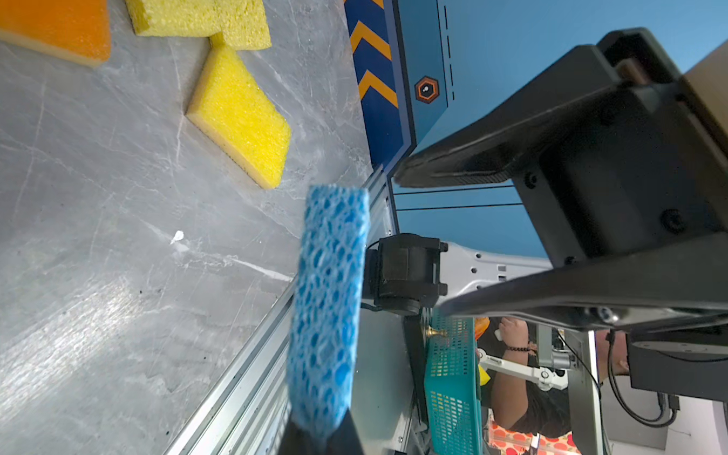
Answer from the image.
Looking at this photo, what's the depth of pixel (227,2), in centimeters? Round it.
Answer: ~29 centimeters.
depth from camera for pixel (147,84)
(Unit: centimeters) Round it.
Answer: ~23 centimeters.
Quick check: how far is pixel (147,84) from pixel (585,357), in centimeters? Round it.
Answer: ~97 centimeters.
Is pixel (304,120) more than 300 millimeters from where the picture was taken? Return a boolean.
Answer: True
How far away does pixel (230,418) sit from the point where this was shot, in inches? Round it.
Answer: ~12 inches.
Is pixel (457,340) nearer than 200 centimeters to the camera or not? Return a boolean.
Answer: True
